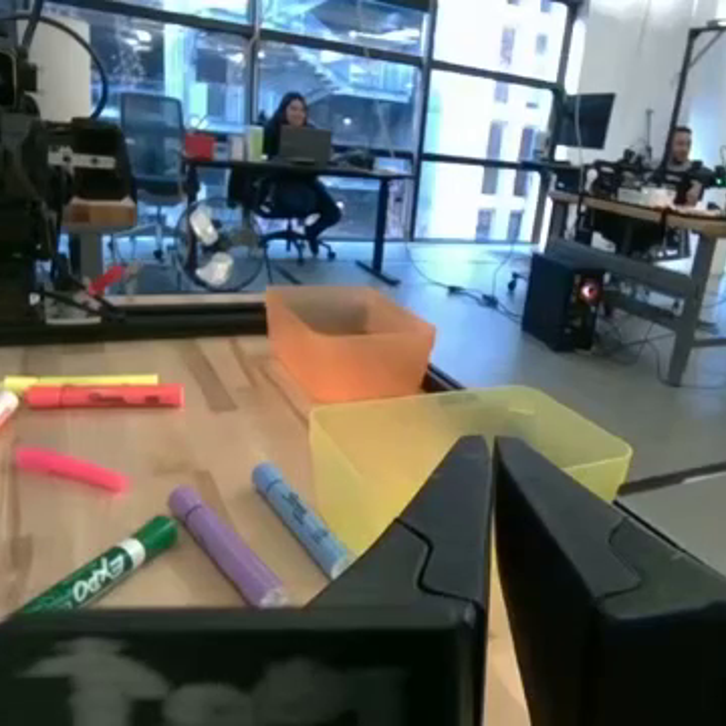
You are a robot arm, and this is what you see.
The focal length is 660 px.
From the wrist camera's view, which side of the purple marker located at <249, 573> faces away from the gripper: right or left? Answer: Left
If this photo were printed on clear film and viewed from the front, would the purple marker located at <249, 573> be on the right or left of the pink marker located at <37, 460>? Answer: Right
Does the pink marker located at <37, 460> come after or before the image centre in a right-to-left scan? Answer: After
